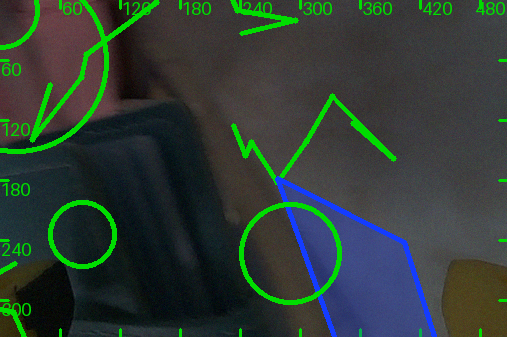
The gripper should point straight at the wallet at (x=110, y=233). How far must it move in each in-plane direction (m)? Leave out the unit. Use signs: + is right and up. [-0.029, +0.010]
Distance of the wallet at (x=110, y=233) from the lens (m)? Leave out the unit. 0.091
